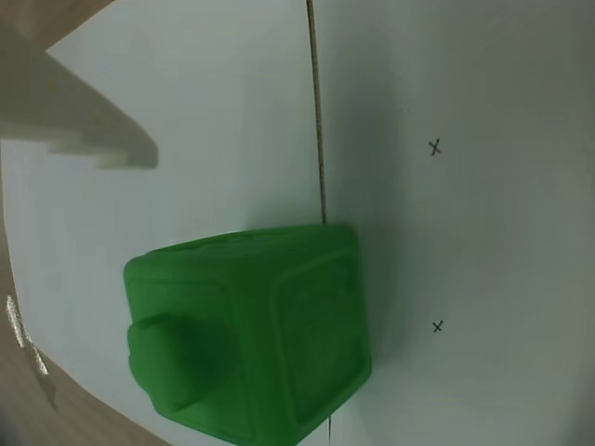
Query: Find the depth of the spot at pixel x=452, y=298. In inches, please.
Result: 4.7 inches
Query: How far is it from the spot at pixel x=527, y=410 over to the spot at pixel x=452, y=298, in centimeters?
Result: 5.1 centimeters
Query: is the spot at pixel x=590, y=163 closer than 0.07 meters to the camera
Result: No
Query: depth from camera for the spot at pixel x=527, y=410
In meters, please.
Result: 0.108 meters
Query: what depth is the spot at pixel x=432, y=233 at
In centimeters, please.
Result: 12.0 centimeters
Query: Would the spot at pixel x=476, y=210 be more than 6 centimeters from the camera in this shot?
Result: Yes
